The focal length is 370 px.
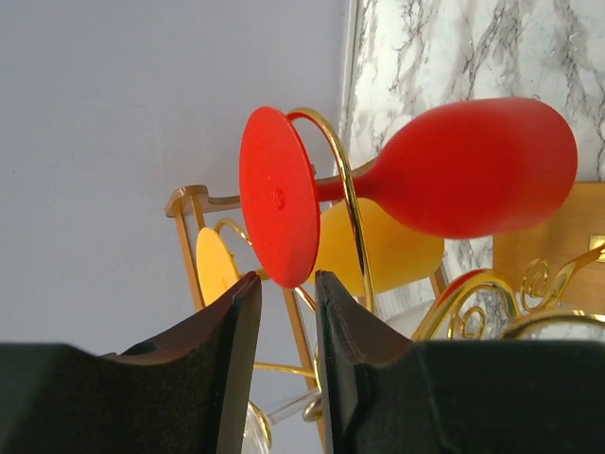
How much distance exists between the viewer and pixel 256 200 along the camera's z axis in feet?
0.552

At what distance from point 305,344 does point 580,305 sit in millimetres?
346

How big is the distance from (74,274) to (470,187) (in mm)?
520

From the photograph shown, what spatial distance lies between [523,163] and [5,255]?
55.4 centimetres

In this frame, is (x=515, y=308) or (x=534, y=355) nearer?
(x=534, y=355)

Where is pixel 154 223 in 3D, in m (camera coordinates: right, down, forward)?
(-0.221, -0.012, 0.540)

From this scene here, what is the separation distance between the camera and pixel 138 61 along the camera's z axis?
459 millimetres

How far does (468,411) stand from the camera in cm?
3.0

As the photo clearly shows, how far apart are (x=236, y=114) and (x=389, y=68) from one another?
0.232 metres

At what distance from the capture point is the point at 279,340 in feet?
2.366

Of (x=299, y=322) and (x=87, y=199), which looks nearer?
(x=87, y=199)

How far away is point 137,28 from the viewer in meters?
0.447

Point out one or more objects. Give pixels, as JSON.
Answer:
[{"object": "gold wine glass rack", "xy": [352, 202]}, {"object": "red wine glass", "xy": [473, 169]}]

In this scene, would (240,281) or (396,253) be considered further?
(396,253)

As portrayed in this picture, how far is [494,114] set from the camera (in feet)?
0.611

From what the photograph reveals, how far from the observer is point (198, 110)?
1.702ft

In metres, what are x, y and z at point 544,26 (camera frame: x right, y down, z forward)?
(0.233, -0.201, 0.358)

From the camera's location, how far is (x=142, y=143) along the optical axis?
49.5 cm
